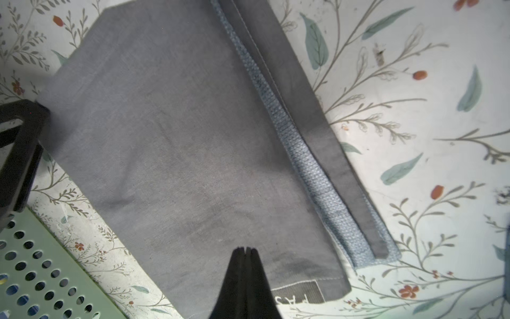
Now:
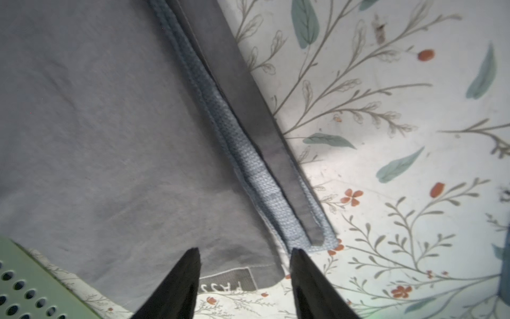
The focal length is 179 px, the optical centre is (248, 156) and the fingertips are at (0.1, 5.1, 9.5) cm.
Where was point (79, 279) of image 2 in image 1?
[108, 272]
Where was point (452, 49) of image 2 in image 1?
[442, 70]
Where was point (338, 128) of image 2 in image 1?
[345, 136]
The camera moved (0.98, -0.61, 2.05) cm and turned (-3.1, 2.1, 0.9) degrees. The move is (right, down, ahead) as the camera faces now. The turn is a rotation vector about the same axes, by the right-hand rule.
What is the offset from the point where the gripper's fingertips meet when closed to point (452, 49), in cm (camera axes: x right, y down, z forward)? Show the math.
Same point in image 1: (442, 70)
Lens distortion: small
With the camera's turn undone = (442, 70) rotated by (3.1, -2.1, -0.9) degrees = (432, 58)
Disparity in x = 432 - 452 = -20 px
Pixels from centre = 432 - 248 = 184 px
Depth = (focal length * move right - pixels from centre * move ahead) / disparity = (179 * 0.98 - 184 * 2.05) / (-20) = (175.42 - 377.2) / (-20) = -201.78 / (-20) = 10.1 cm
Right of the camera: about 11.6 cm
Down from the camera: about -5.7 cm
Offset = (right, down, depth) - fingertips = (11.6, -5.7, 10.1) - (0.1, 5.1, 9.5) = (11.5, -10.8, 0.6) cm
Would closing now pinch that exact spot? no
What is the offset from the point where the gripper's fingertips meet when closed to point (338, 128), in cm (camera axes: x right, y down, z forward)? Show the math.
Same point in image 1: (345, 136)
Lens distortion: small
With the camera's turn undone = (345, 136) rotated by (3.1, -2.1, -0.9) degrees = (337, 125)
Disparity in y = 125 - 128 = -3 px, too small to triangulate
Estimated depth: about 11.9 cm
Right of the camera = (x - centre x) * depth / focal length = (338 - 248) * 11.9 / 179 = 6.0 cm
Down from the camera = (y - centre y) * depth / focal length = (128 - 156) * 11.9 / 179 = -1.9 cm
Offset = (right, down, depth) - fingertips = (6.0, -1.9, 11.9) - (0.1, 5.1, 9.5) = (5.9, -7.0, 2.4) cm
Would closing now pinch that exact spot? no
